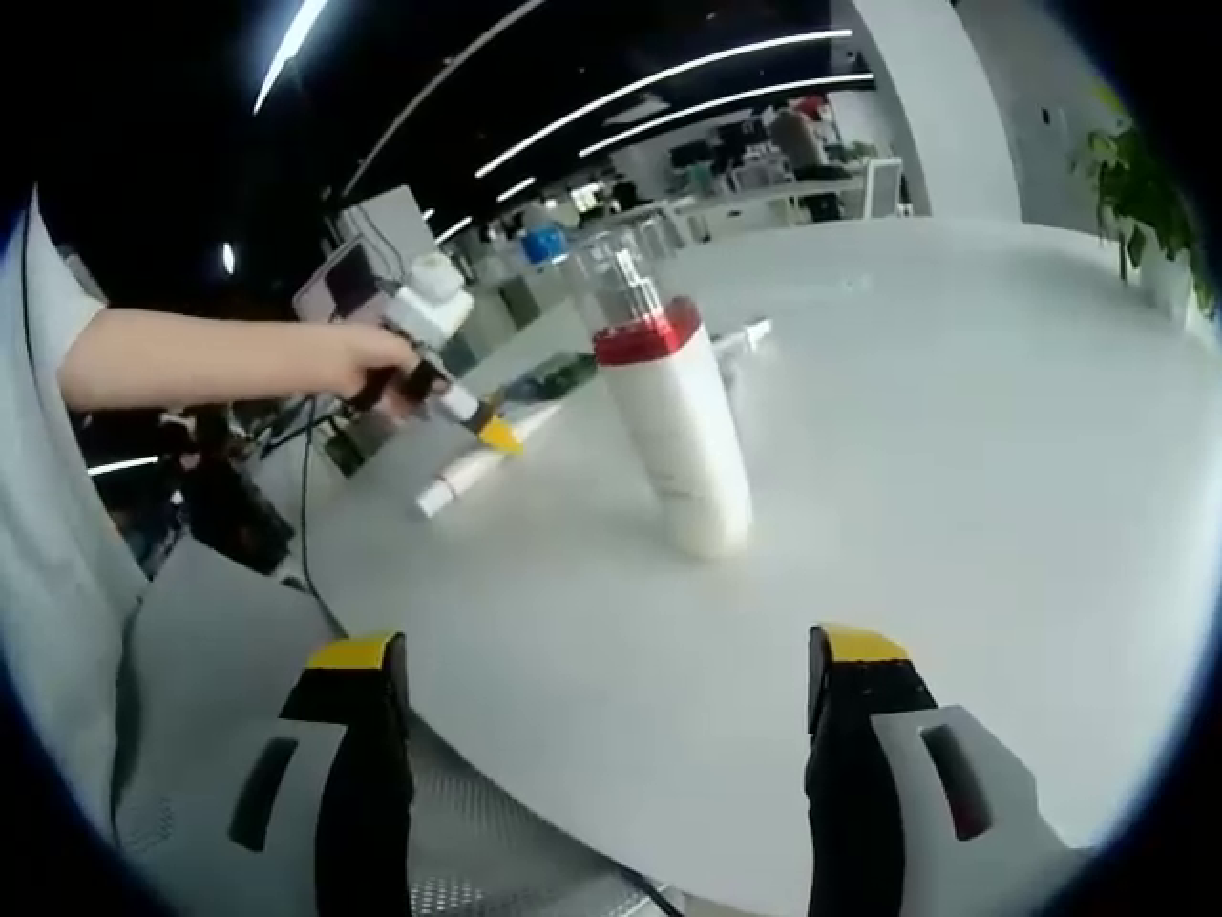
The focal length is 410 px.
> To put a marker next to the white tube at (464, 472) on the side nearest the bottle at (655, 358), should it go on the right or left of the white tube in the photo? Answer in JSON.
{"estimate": "right"}
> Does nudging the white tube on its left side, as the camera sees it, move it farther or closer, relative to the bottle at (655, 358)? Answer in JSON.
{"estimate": "closer"}
